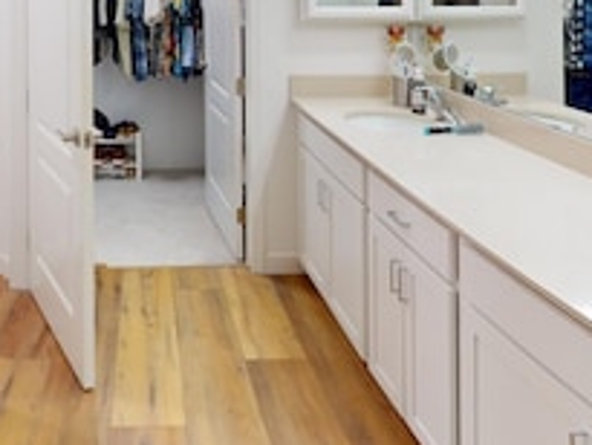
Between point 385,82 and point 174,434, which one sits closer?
point 174,434

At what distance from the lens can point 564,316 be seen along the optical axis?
177 cm

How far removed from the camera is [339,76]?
465 cm

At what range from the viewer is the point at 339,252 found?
3756 mm

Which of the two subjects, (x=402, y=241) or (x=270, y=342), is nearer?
(x=402, y=241)

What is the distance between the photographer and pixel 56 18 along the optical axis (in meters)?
3.21

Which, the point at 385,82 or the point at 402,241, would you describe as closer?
the point at 402,241

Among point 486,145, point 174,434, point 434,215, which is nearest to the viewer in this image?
point 434,215

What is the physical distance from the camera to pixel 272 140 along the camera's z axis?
465cm

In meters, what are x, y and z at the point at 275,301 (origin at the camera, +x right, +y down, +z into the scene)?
(-0.10, 0.33, 4.28)

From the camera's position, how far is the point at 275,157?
467 centimetres

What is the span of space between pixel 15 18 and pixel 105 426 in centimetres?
204

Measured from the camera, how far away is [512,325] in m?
2.01

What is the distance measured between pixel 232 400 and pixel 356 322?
53 cm

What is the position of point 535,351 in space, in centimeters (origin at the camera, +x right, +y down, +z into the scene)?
(43, 23, 191)

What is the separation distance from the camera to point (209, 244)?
5234mm

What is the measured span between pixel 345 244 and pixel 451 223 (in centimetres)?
134

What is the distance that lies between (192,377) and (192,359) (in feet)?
0.57

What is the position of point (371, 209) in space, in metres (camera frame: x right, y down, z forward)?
(0.23, -0.05, 3.21)

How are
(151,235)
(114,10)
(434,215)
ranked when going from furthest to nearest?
(114,10) > (151,235) > (434,215)

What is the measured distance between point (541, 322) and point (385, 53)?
2.94 metres

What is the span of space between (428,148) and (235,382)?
3.33 ft

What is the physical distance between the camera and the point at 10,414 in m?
2.99
